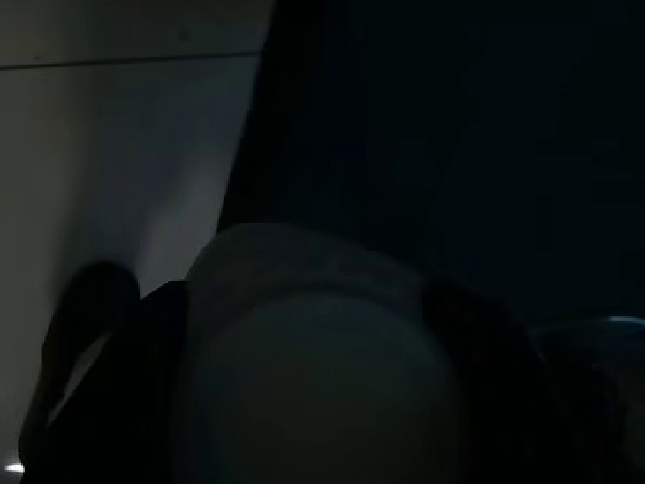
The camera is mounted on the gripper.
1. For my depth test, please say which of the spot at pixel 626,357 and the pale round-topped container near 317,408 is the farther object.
spot at pixel 626,357
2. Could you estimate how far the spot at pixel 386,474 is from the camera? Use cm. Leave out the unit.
8.9
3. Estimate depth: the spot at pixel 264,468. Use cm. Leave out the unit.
8.7
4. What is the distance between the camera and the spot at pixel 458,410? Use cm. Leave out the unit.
9.1
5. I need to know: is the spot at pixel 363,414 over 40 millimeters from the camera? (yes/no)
yes
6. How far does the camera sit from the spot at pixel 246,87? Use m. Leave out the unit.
0.646
